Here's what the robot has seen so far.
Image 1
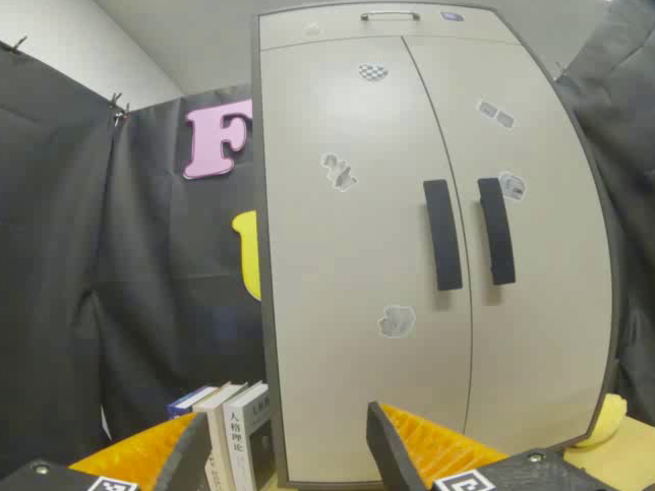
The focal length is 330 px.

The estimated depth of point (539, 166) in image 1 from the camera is 387 mm.
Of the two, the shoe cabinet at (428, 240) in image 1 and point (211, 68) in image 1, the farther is point (211, 68) in image 1.
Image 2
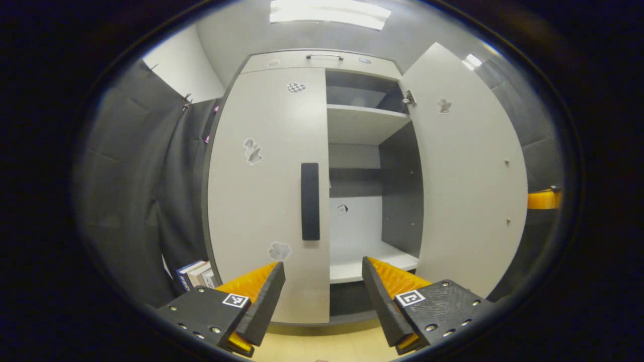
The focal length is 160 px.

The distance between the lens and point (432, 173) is 306 mm.
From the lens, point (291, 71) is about 338 mm away.
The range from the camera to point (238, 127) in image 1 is 1068 mm.
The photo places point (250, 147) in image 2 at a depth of 299 mm.
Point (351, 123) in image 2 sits 421 mm from the camera.
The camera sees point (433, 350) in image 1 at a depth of 385 mm.
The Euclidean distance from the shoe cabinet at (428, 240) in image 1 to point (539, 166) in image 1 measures 218 mm.
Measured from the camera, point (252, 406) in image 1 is 510 mm away.
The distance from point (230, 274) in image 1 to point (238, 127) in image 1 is 598 mm.
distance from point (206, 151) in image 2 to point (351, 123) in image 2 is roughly 386 mm
